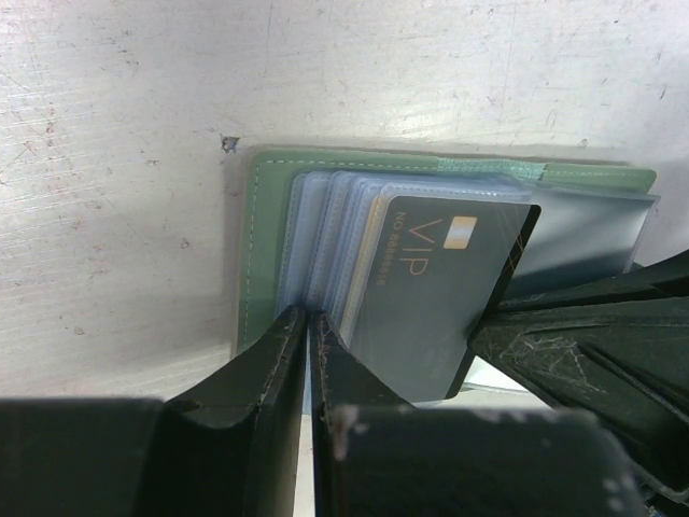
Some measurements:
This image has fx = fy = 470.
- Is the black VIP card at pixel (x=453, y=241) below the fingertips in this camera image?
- No.
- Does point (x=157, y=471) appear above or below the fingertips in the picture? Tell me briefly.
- Point (x=157, y=471) appears below the fingertips in the picture.
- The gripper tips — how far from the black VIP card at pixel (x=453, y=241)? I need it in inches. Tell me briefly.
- Close to 2.1 inches.
